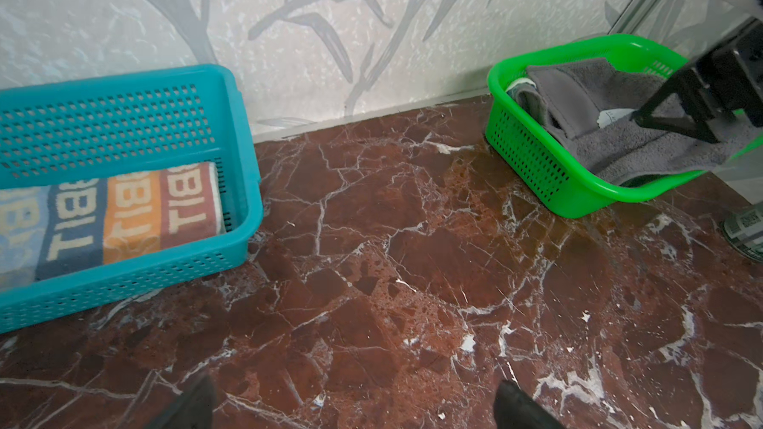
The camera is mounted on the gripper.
Between saying the plush towel near column 51, row 231 is on the photo's right and saying it is on the photo's left, which is accurate, the second or the first?
Answer: the second
If the photo were flipped vertically, which side would the plush towel near column 51, row 231 be on, left or right?
Answer: left
